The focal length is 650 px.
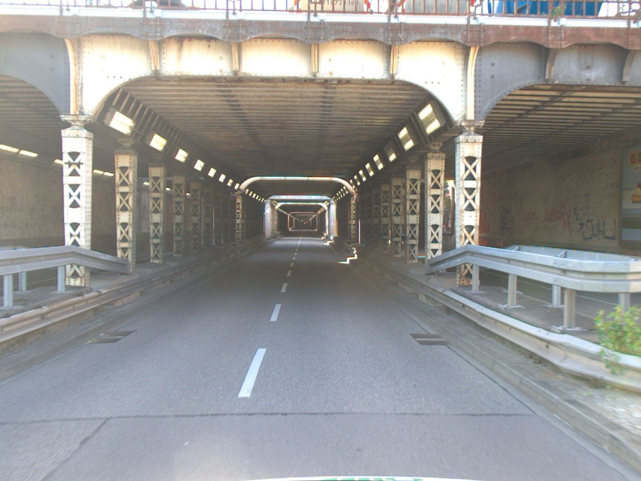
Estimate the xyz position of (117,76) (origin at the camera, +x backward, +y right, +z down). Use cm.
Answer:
(-1290, -402, -309)

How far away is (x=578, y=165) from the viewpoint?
22.1 metres

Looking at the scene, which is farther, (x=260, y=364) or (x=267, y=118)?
(x=267, y=118)

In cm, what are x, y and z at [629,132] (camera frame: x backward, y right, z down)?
(-1855, 897, -299)

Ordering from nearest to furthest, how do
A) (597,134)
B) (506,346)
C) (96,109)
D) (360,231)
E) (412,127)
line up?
(506,346) → (96,109) → (412,127) → (597,134) → (360,231)

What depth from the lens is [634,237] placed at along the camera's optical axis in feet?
59.2

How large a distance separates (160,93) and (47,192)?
14518 millimetres

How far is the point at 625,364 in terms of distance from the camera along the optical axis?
19.4 feet

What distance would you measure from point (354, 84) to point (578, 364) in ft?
27.5

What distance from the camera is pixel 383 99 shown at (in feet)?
50.0

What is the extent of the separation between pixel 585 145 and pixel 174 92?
14006mm

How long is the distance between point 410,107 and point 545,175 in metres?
11.4

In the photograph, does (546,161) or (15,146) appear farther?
(546,161)

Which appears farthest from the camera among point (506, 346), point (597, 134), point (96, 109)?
point (597, 134)

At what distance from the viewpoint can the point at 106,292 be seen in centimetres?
1277

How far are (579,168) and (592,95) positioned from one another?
27.8 ft

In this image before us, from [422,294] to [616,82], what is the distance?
242 inches

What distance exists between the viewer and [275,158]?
95.0ft

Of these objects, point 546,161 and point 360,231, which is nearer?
point 546,161

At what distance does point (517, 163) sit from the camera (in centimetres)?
2843

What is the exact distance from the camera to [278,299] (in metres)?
16.3

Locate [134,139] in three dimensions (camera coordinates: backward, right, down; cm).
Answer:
(-1633, -466, -242)

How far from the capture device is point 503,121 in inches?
711
